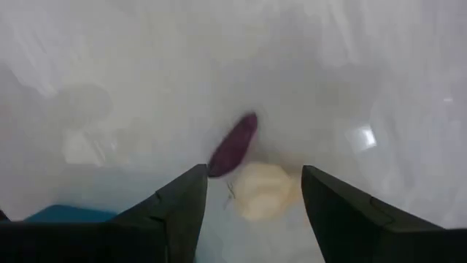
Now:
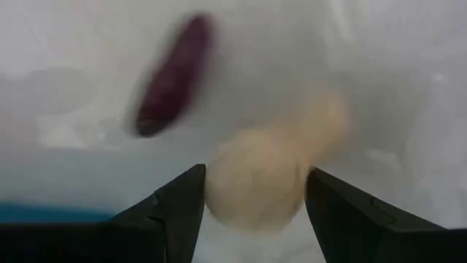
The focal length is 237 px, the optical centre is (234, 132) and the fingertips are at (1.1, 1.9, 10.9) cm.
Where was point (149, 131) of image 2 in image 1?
[216, 175]
